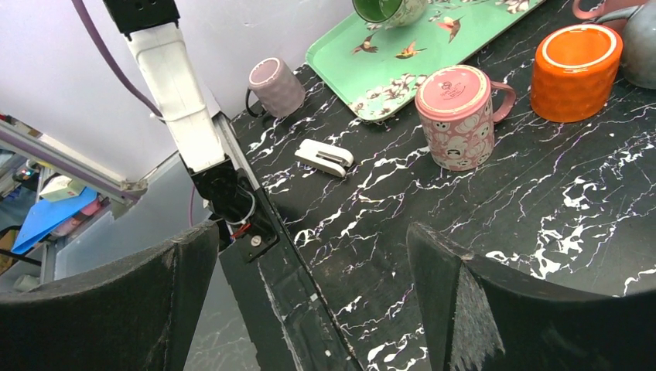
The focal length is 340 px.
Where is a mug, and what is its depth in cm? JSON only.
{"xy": [459, 117], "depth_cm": 37.6}
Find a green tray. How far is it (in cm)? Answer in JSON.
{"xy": [374, 77], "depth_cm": 62.3}
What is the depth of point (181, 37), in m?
0.381
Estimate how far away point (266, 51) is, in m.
0.743
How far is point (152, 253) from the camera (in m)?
0.101
